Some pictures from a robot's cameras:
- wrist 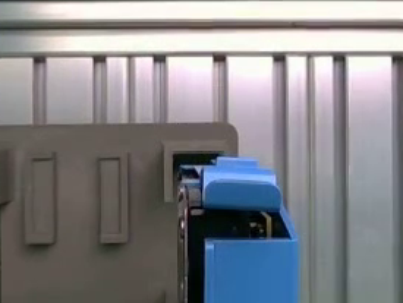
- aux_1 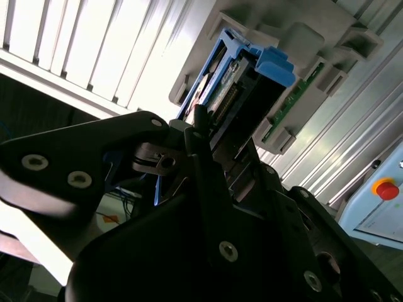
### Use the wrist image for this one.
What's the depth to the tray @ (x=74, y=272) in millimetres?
About 374 mm.

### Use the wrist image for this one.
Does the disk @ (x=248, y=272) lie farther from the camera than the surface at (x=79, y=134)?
No.

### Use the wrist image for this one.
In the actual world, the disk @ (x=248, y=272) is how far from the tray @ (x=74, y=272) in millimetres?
About 277 mm.

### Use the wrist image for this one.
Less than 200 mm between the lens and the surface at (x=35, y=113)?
No.

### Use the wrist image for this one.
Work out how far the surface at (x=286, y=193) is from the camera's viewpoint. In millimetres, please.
About 386 mm.

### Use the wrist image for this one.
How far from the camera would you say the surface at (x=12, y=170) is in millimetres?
About 367 mm.

